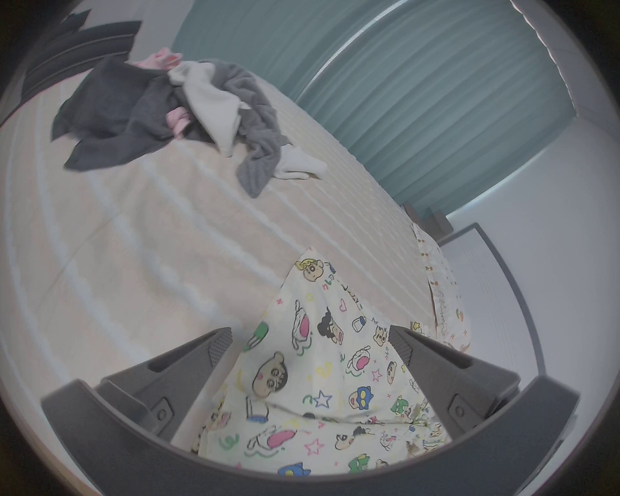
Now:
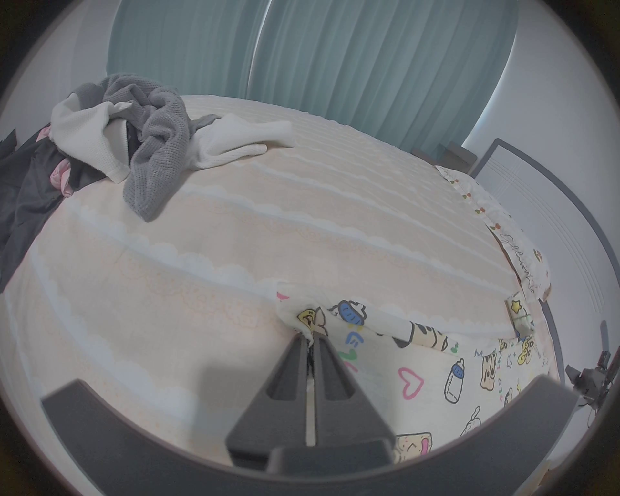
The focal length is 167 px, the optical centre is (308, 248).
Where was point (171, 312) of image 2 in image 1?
[267, 242]
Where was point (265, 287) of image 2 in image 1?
[299, 248]
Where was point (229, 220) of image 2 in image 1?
[289, 215]
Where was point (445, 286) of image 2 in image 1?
[368, 286]
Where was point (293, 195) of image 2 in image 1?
[315, 214]
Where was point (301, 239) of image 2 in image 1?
[314, 236]
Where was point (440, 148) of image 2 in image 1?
[428, 210]
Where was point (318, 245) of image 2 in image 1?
[319, 241]
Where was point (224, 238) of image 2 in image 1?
[287, 223]
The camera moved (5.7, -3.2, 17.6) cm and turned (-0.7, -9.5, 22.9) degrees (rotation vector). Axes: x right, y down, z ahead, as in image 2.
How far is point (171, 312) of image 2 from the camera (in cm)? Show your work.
Same point in image 1: (267, 242)
Lens distortion: too large to triangulate
Estimated depth: about 7.4 cm
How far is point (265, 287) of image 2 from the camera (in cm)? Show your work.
Same point in image 1: (299, 248)
Lens distortion: small
Corrected for the turn = (299, 248) rotated by (0.7, 9.5, -22.9) degrees = (326, 244)
Parallax in x = 326 - 265 = 61 px
Pixels from centre = 326 - 308 = 18 px
Depth = (focal length * move right - pixels from centre * move ahead) / parallax = (167 * 5.7 - 18 * 17.6) / 61 = (951.9 - 316.8) / 61 = 635.1 / 61 = 10.4 cm
